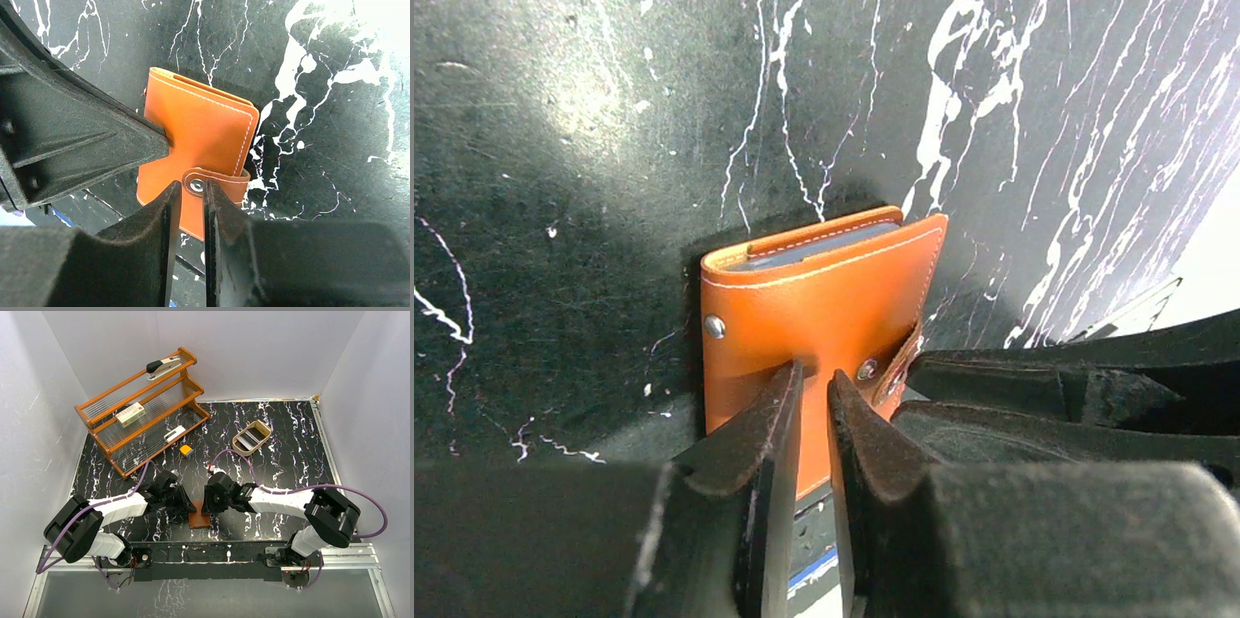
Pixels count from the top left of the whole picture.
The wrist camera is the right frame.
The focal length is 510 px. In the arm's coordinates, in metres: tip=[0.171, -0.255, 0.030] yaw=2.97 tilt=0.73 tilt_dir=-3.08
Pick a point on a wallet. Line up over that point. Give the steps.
Wallet: pixel (816, 303)
Going straight down, the gripper lands at: (807, 373)
Error right in the picture ≈ 0.003 m
Error up in the picture ≈ 0.026 m
Picture right, in the arm's axes = (cos(yaw), sin(yaw)) = (cos(2.97), sin(2.97)) = (-0.985, 0.171)
Picture up, in the arm's axes = (-sin(yaw), cos(yaw)) = (-0.171, -0.985)
Move = error right × picture right + error up × picture up = 0.003 × (-0.985, 0.171) + 0.026 × (-0.171, -0.985) = (-0.007, -0.025) m
Goal = tip + move = (0.171, -0.255) + (-0.007, -0.025) = (0.164, -0.280) m
Distance to move = √((-0.007)² + (-0.025)²) = 0.026 m
Already lined up (within 0.02 m)? 0.026 ≥ 0.02, so no
